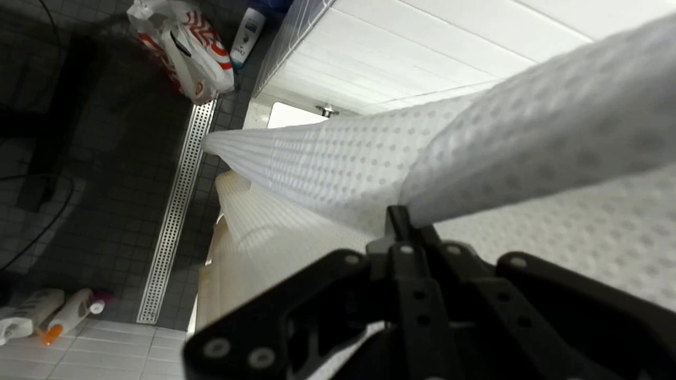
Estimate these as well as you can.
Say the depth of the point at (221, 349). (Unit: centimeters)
8 centimeters or so.
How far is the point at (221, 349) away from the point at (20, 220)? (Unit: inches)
I get 63 inches.
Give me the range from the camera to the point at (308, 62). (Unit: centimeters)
Roughly 64 centimeters.
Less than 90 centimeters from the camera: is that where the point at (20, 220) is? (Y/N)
N
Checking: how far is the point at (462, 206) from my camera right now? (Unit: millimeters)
It's about 145 millimeters away.
